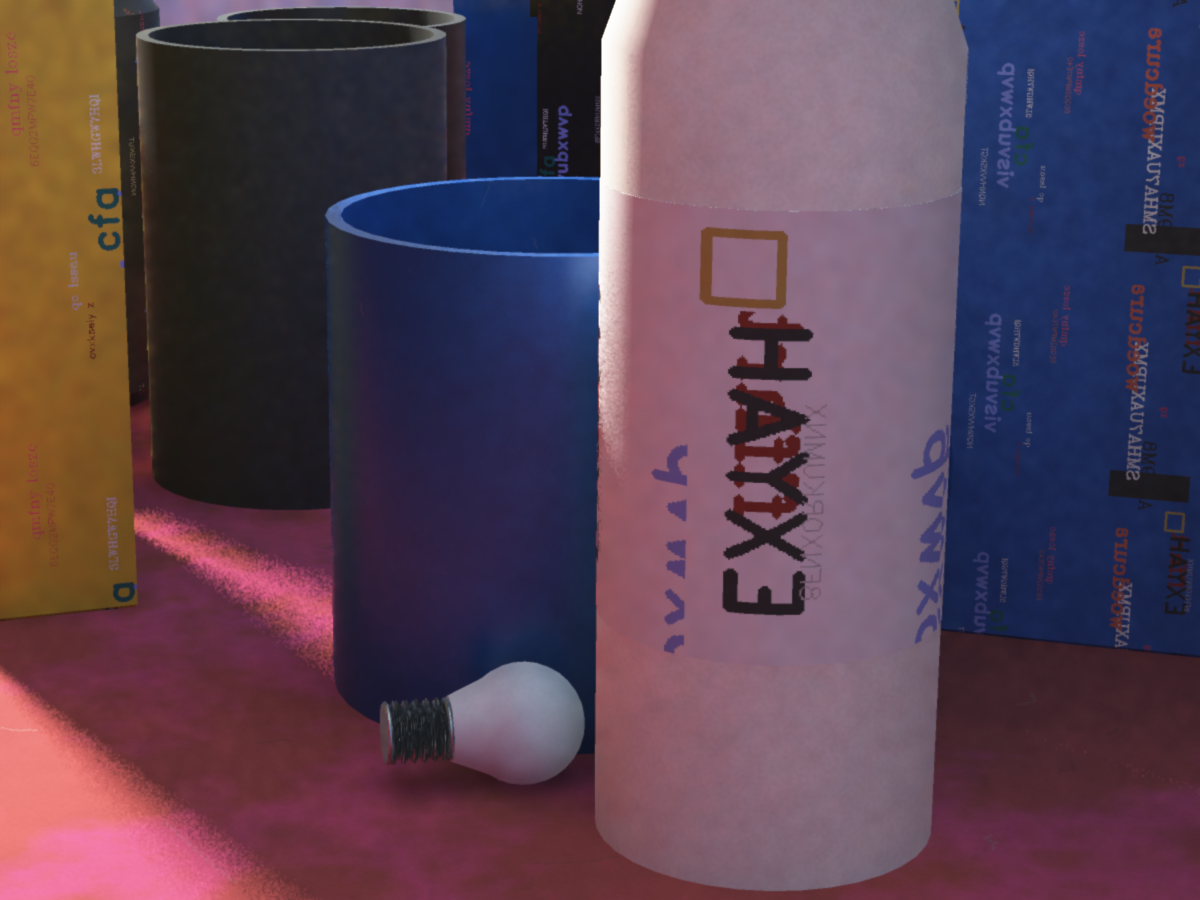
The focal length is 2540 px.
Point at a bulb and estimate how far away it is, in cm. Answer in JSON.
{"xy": [492, 725], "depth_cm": 45.7}
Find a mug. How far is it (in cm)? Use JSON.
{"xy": [261, 231], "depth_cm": 62.0}
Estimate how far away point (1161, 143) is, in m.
0.513
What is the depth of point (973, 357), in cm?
53.6
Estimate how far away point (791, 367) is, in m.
0.401
